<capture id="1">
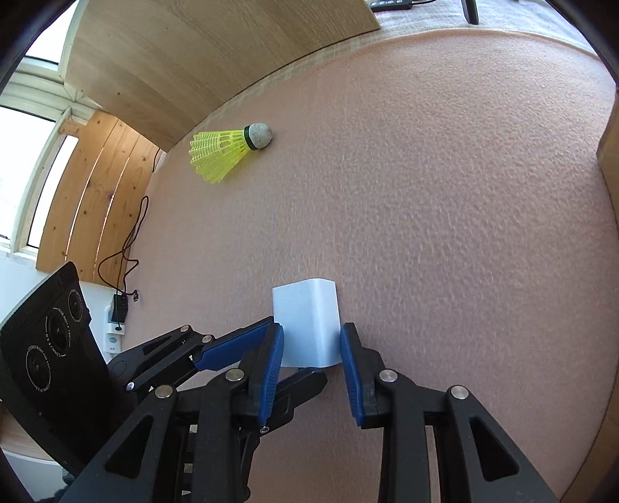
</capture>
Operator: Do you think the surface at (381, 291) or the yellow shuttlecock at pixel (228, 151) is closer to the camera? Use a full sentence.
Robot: Checking the surface at (381, 291) against the yellow shuttlecock at pixel (228, 151), the one with less depth is the surface at (381, 291).
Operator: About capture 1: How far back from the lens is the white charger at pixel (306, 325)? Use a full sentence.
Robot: The white charger at pixel (306, 325) sits 11.8 cm from the camera.
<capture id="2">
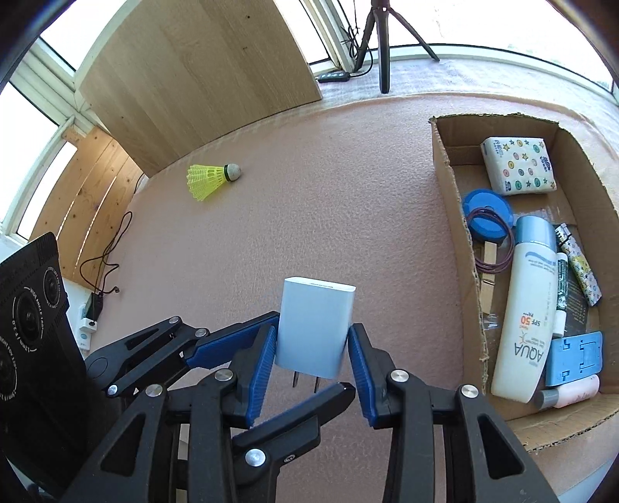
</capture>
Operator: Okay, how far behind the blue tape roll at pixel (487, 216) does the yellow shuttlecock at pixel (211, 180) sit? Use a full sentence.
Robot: The yellow shuttlecock at pixel (211, 180) is farther from the camera than the blue tape roll at pixel (487, 216) by 16.8 cm.
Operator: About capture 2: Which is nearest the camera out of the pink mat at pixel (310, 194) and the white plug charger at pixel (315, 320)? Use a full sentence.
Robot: The pink mat at pixel (310, 194) and the white plug charger at pixel (315, 320) differ in depth, and the closer of them is the white plug charger.
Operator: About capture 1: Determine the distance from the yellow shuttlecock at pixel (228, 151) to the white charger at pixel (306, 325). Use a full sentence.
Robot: From the yellow shuttlecock at pixel (228, 151) to the white charger at pixel (306, 325) it is 18.4 cm.
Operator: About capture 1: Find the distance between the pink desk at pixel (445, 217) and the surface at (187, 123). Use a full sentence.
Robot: The distance from the pink desk at pixel (445, 217) to the surface at (187, 123) is 50.4 cm.
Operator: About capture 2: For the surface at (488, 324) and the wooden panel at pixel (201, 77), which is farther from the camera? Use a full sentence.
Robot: Checking the surface at (488, 324) against the wooden panel at pixel (201, 77), the farther from the camera turns out to be the wooden panel at pixel (201, 77).
